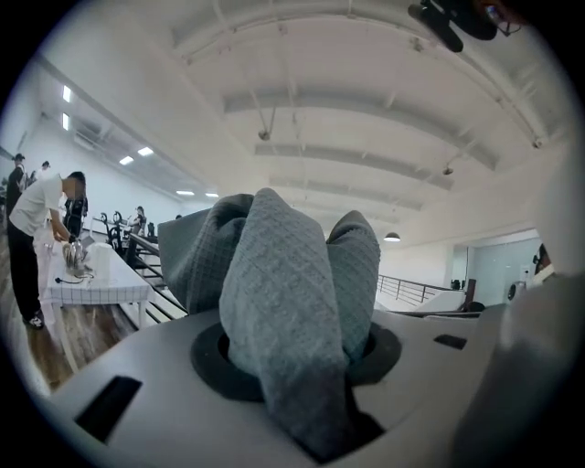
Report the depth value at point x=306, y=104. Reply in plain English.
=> Point x=306, y=104 lies at roughly 168.5 cm from the camera.
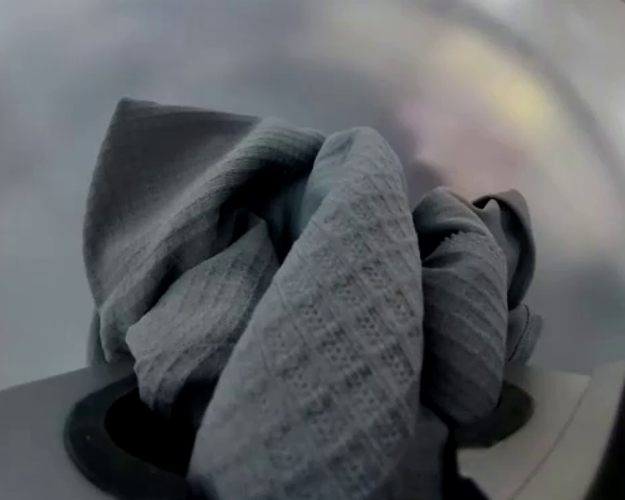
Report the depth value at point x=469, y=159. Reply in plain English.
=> Point x=469, y=159 lies at roughly 20.3 cm from the camera.
